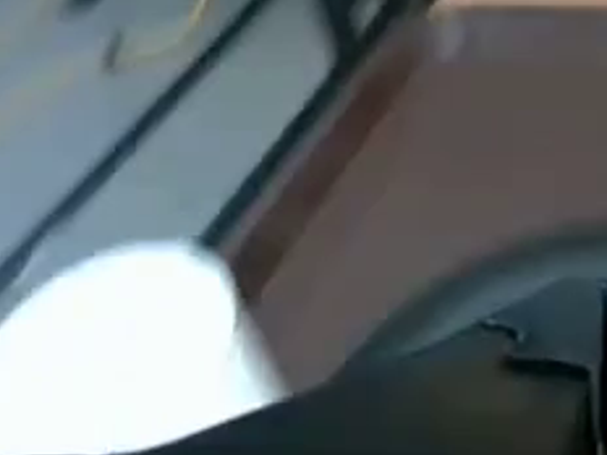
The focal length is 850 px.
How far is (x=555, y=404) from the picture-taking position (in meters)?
0.069

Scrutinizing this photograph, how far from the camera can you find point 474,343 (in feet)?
0.269

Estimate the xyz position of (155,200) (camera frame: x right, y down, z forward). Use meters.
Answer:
(-0.316, -0.066, 2.055)

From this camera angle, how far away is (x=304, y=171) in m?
0.464

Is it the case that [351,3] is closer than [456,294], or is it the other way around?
[456,294]

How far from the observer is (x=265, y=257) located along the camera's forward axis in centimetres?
43.3

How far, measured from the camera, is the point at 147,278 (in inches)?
12.83

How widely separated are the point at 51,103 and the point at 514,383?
2589 mm

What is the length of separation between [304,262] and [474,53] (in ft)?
0.634

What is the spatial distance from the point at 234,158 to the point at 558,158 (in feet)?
5.462

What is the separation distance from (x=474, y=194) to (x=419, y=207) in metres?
0.029

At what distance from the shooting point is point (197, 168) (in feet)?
6.861

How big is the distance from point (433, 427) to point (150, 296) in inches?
10.38

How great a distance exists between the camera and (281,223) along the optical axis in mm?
443

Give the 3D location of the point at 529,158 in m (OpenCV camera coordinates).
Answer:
(0.121, -0.037, 0.444)

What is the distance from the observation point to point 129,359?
0.976ft

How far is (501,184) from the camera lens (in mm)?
437

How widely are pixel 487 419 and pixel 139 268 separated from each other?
0.274 m

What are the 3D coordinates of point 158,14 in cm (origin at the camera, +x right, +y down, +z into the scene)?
(-43.1, -66.3, 277.0)
